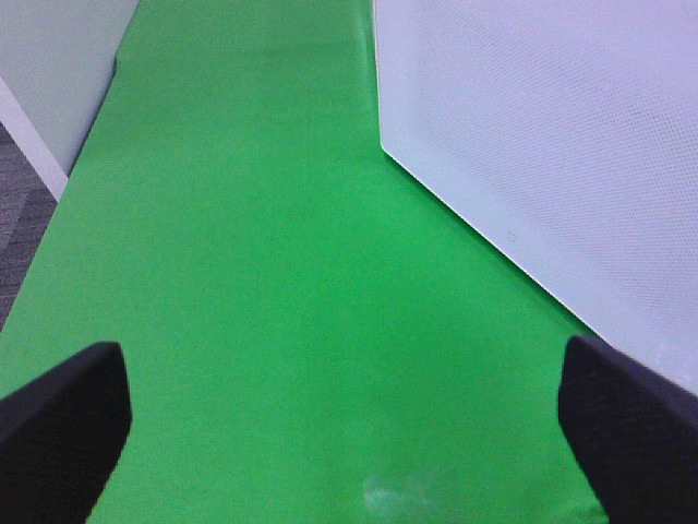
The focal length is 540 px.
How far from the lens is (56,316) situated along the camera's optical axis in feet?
1.531

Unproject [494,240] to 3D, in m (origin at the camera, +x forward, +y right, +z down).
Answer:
(0.457, 0.125, 0.002)

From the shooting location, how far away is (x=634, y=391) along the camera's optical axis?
9.5 cm

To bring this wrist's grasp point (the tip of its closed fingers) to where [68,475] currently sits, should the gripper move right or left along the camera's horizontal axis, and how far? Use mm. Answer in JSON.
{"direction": "left", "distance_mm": 49}

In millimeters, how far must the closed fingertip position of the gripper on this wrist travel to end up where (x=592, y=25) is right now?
246

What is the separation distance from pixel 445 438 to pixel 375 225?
0.671 feet

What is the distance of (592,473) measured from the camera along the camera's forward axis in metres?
0.109

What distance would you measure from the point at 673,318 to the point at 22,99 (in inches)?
23.57

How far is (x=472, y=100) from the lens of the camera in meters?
0.391

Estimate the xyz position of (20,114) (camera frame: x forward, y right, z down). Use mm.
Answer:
(552, -332, -126)

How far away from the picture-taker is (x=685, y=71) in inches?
9.77

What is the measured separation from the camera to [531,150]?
14.28 inches

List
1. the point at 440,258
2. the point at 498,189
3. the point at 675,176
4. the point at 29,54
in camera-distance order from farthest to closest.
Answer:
the point at 29,54 → the point at 440,258 → the point at 498,189 → the point at 675,176

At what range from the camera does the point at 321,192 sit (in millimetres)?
537

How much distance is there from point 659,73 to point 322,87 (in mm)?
451

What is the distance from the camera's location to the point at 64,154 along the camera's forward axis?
615mm

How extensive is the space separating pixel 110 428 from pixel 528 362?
0.338 metres

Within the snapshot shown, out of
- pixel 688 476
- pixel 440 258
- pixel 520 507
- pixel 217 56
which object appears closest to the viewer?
pixel 688 476

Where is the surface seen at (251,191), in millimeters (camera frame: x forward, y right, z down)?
(549, -97, -48)

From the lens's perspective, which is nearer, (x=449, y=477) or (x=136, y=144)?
(x=449, y=477)

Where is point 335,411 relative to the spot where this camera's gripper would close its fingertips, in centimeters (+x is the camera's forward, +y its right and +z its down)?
(26.3, -0.8, 9.1)

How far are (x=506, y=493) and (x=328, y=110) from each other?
1.441ft

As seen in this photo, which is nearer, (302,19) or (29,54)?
(29,54)

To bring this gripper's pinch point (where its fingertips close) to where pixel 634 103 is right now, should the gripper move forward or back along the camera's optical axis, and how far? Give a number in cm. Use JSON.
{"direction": "forward", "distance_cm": 15.9}

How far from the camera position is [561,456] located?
1.138 feet

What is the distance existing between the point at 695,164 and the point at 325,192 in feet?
1.088

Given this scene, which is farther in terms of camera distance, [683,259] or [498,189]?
[498,189]
